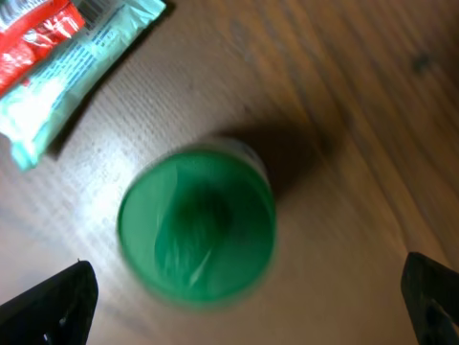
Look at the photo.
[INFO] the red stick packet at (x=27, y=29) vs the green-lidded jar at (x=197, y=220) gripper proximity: the green-lidded jar
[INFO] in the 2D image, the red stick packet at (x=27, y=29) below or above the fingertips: above
